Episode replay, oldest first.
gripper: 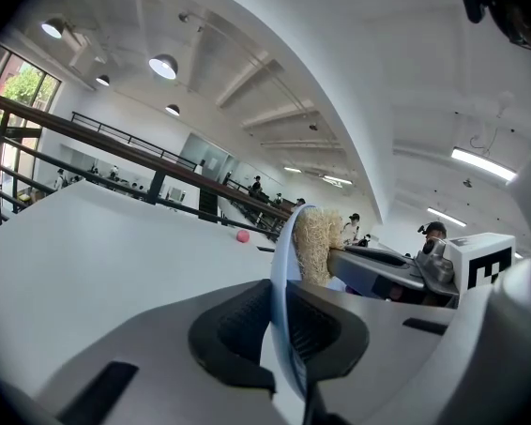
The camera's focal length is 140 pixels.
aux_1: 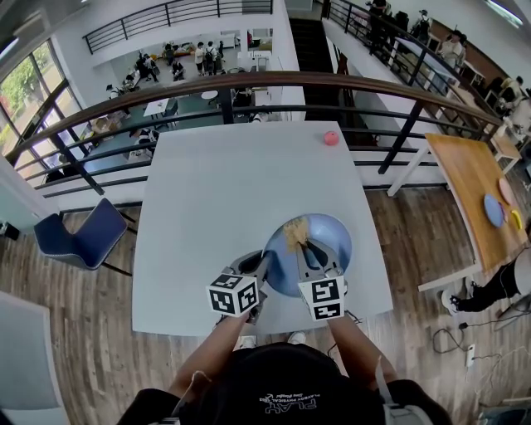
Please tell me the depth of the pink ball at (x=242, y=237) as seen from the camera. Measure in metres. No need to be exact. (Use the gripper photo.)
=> About 0.8 metres.
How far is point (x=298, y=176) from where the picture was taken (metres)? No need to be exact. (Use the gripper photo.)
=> About 6.9 metres.
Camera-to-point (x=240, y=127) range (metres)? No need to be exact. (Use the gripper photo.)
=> About 6.0 metres.
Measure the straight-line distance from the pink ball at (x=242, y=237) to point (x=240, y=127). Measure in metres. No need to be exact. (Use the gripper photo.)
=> About 6.7 metres.
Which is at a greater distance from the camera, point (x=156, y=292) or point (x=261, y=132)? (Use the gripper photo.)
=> Point (x=261, y=132).
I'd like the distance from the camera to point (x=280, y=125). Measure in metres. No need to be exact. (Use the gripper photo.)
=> About 4.7 metres.
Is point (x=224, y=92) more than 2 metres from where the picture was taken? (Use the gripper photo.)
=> Yes.
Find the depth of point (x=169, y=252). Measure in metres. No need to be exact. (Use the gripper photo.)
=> About 0.4 metres.
